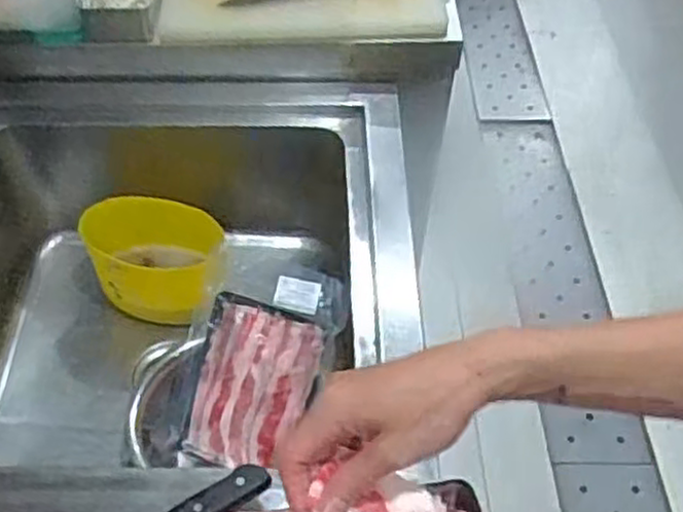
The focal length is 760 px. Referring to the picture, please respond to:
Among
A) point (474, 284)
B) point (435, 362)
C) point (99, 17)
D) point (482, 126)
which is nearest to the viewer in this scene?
point (435, 362)

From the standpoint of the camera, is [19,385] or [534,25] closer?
[19,385]

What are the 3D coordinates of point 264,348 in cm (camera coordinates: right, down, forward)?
(-9.6, 11.5, 95.2)

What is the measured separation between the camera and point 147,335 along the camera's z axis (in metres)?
1.137

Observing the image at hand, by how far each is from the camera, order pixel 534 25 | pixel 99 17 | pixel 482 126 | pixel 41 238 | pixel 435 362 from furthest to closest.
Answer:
1. pixel 534 25
2. pixel 482 126
3. pixel 41 238
4. pixel 99 17
5. pixel 435 362

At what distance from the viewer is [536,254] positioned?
1.838m

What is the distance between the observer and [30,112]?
1023mm

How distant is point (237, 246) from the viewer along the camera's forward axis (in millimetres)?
1221

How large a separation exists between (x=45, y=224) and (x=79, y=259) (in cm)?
7.5

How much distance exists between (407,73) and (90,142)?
1.498 ft

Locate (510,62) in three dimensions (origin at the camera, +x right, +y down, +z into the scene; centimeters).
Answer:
(48.7, -56.3, 224.4)

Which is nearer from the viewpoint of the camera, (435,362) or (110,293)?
(435,362)

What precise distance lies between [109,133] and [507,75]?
1430 mm

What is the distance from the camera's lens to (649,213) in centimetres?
220.0

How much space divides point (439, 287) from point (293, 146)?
32.21 inches

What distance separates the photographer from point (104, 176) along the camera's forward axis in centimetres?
111.0

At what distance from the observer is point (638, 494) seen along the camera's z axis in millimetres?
1459

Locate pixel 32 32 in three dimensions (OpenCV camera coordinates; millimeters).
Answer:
(-425, -308, 1019)

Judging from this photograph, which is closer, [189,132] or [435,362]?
[435,362]

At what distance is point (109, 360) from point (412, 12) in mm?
658

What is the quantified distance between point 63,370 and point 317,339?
399 mm

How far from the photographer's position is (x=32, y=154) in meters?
1.041

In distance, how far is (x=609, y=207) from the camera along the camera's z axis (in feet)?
7.112
